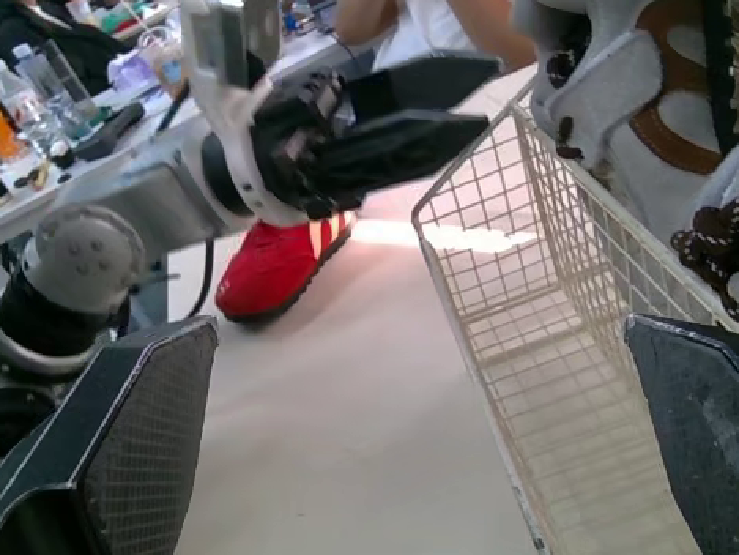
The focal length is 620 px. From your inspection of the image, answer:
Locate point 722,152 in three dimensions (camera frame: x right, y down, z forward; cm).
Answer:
(12.3, -4.4, 21.4)

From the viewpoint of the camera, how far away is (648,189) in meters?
0.208

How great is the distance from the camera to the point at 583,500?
275 mm

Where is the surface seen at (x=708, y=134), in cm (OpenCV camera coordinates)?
(11.7, -4.9, 21.2)

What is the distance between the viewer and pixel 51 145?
1.287 metres

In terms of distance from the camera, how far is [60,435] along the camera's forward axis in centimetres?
6.3

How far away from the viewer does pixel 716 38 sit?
0.210 metres

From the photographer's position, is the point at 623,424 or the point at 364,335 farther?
the point at 364,335

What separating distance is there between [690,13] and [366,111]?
14.3cm

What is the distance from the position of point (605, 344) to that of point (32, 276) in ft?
1.036

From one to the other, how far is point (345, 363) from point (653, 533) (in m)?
0.221

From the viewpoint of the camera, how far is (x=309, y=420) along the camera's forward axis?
0.384 m

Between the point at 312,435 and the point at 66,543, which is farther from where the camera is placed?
the point at 312,435

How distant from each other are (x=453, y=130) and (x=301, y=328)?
0.259 meters

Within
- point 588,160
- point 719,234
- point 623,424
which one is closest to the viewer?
point 719,234

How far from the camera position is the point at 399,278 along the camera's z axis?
1.560 ft

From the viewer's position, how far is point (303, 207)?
27.7 centimetres

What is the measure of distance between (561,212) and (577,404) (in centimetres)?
10.1

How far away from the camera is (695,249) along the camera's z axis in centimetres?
14.5

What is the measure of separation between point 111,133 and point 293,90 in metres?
1.134

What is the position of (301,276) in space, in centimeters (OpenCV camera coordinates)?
(-5.5, -0.1, 49.7)

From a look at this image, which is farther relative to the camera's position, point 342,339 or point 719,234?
point 342,339

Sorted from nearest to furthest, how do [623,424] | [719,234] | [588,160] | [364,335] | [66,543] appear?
[66,543] → [719,234] → [588,160] → [623,424] → [364,335]
